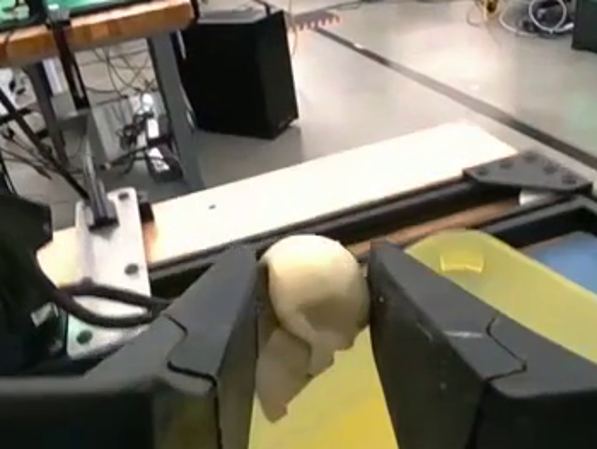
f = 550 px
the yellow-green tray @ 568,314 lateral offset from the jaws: 117 millimetres right
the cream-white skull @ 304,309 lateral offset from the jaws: 2 millimetres left
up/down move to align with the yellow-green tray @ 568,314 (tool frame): 74 millimetres down
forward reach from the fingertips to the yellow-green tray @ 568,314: 98 millimetres
